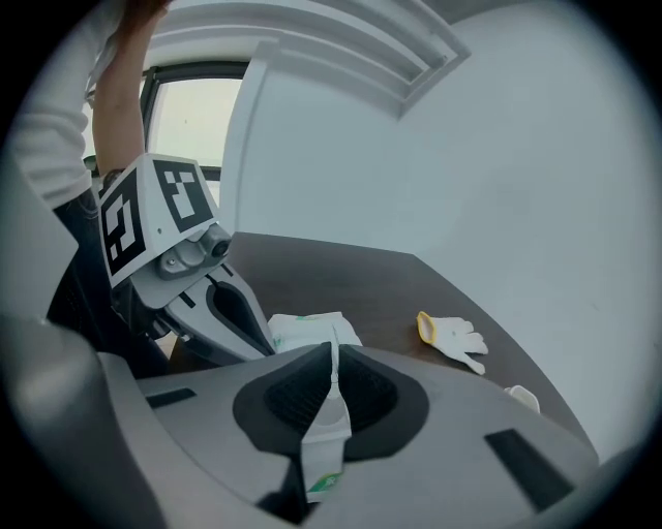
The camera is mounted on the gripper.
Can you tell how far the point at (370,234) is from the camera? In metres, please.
1.209

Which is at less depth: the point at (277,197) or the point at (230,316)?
point at (230,316)

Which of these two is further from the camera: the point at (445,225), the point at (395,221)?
point at (395,221)

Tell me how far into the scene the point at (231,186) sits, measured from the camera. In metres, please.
0.914

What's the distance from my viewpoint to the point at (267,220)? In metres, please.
1.086

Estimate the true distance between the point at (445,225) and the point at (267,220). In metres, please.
1.123

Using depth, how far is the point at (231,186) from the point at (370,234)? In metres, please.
1.096

